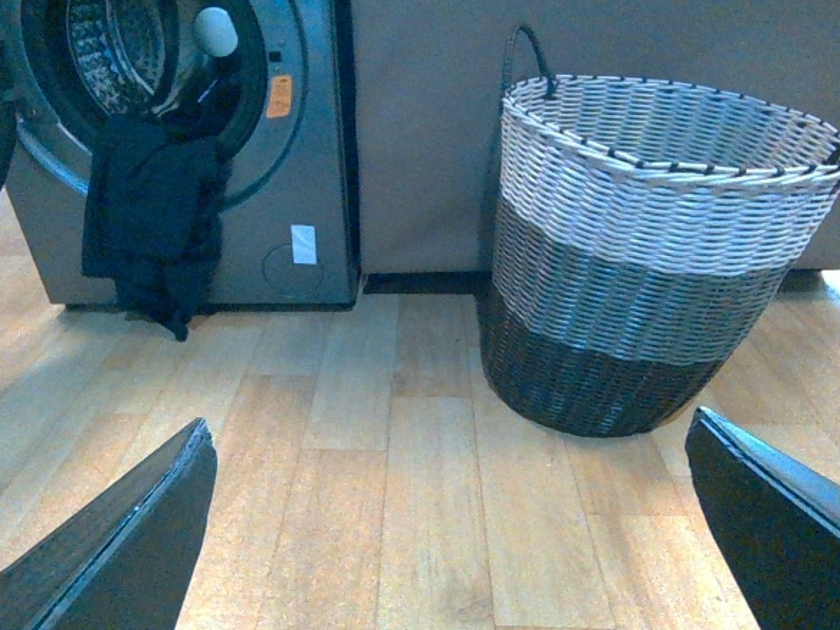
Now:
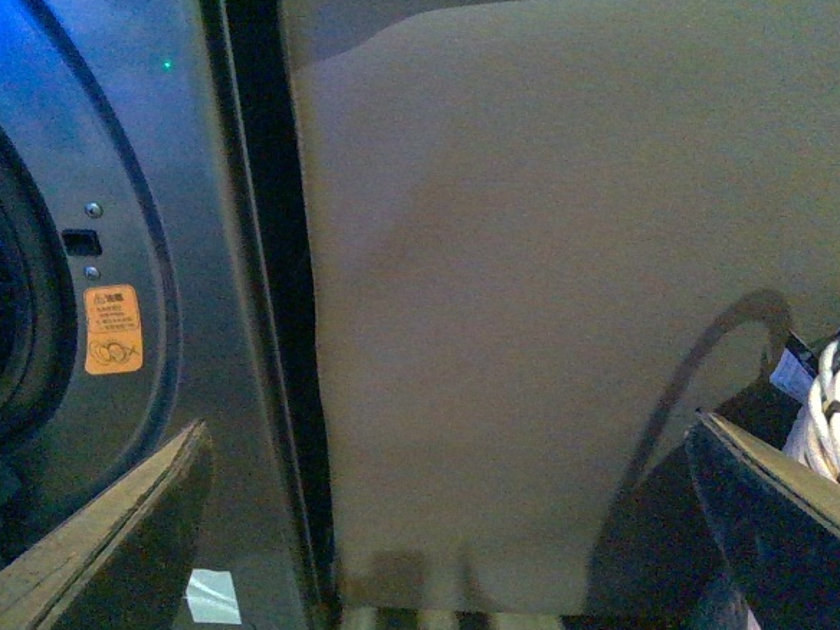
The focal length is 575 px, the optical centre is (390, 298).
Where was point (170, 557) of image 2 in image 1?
on the gripper
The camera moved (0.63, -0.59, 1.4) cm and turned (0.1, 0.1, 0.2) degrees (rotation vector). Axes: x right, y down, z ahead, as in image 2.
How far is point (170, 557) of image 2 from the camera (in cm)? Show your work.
In image 1: it moves with the camera, so can't triangulate
Depth ~ 8.4 cm
